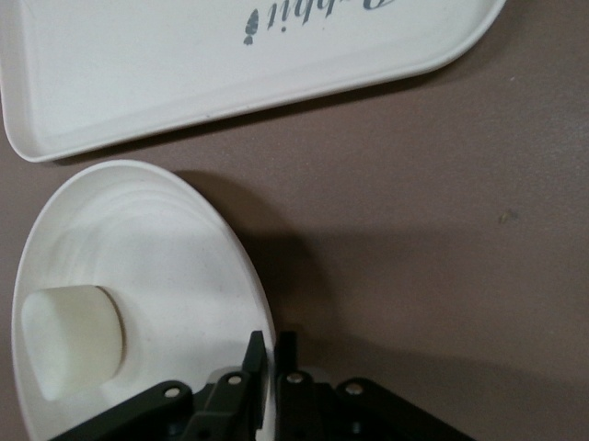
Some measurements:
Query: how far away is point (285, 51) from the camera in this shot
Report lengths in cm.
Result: 16.4 centimetres.
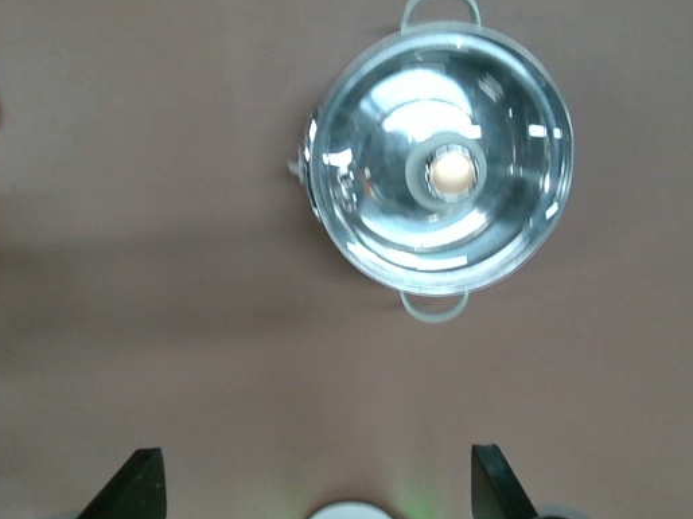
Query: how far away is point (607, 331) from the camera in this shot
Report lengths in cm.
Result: 65.0 centimetres.
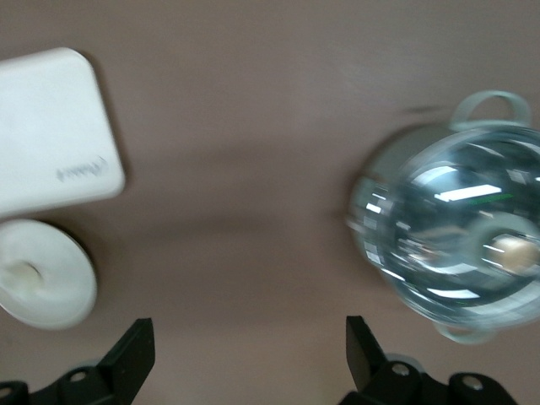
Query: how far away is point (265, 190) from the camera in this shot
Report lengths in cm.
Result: 51.0 centimetres.
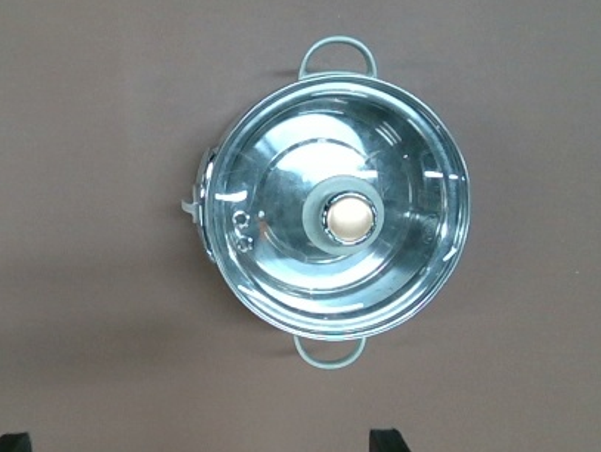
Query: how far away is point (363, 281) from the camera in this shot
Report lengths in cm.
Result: 58.4 centimetres.
